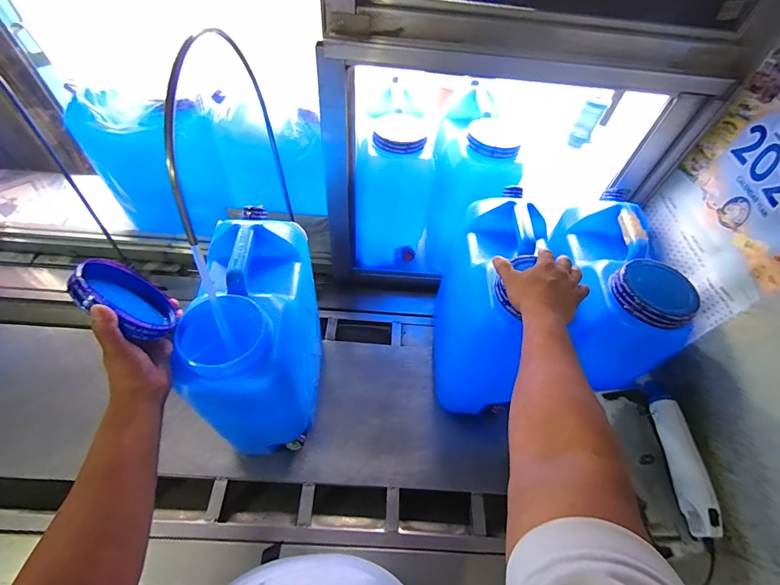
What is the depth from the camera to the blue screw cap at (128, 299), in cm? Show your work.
Opposite edges: (75, 268), (173, 332)
True size across the line of sight ~ 14.1 cm
Size in pixels = sqrt((173 - 75)**2 + (332 - 268)**2) = 117 px
Focal length ~ 370 px
Distance from the camera = focal length * true size / size in pixels = 370 * 14.1 / 117 = 44.6 cm
